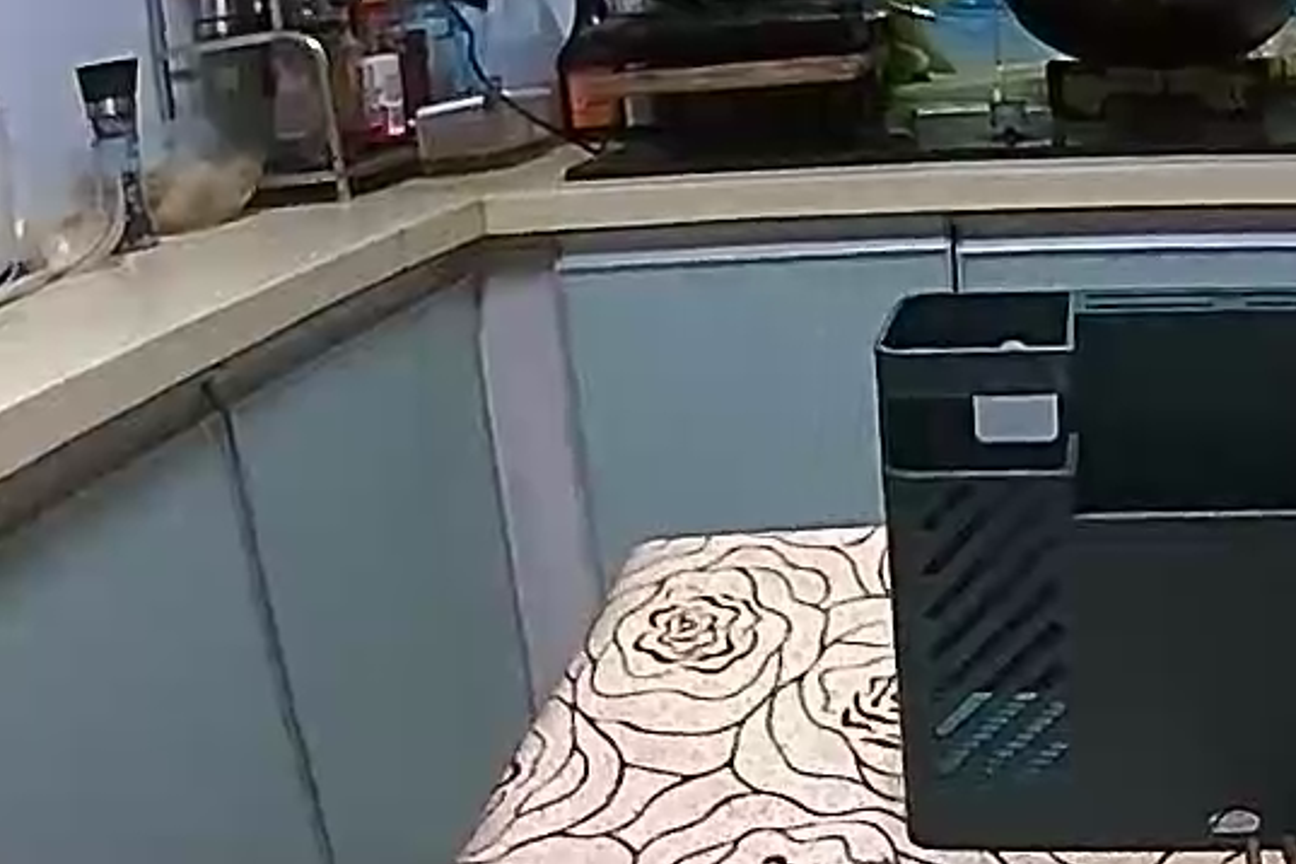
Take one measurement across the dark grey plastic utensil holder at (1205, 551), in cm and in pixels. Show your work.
Physical size ~ 15.7 cm
Opposite edges: (1230, 299), (1232, 813)
Size in pixels = sqrt((1232 - 1230)**2 + (813 - 299)**2) = 514 px
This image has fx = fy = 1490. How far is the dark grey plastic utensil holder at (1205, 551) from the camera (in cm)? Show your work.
Depth = focal length * physical size / size in pixels = 1490 * 15.7 / 514 = 45.5 cm
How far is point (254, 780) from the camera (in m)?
0.956
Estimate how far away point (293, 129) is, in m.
1.427
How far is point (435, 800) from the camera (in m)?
1.242
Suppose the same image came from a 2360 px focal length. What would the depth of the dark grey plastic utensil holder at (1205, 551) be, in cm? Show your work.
Depth = focal length * physical size / size in pixels = 2360 * 15.7 / 514 = 72.1 cm
